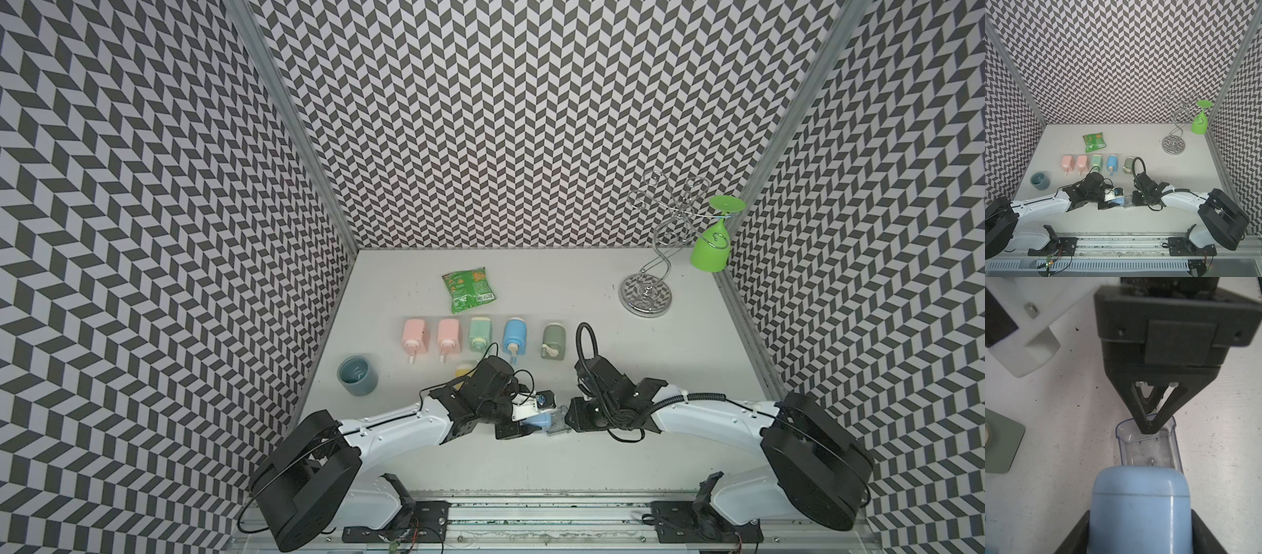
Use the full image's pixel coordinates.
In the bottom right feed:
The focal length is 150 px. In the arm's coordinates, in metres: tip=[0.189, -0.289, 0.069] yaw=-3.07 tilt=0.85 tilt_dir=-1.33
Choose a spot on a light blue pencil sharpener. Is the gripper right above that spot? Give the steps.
Light blue pencil sharpener: pixel (1138, 487)
Going straight down, the gripper lands at: (1132, 513)
Gap right in the image ≈ 0.009 m
Gap up in the image ≈ 0.014 m
Image right, in the arm's axes = (cos(yaw), sin(yaw)) = (cos(-3.07), sin(-3.07)) = (-0.997, -0.072)
Image up, in the arm's axes = (-sin(yaw), cos(yaw)) = (0.072, -0.997)
Move = gap right * image right + gap up * image up = 0.009 * (-0.997, -0.072) + 0.014 * (0.072, -0.997) = (-0.008, -0.015) m
New position = tip + move = (0.189, -0.289) + (-0.008, -0.015) = (0.181, -0.304) m
Distance to move = sqrt((-0.008)^2 + (-0.015)^2) = 0.017 m
Lined up (within 0.02 m)? 0.017 < 0.02, so yes
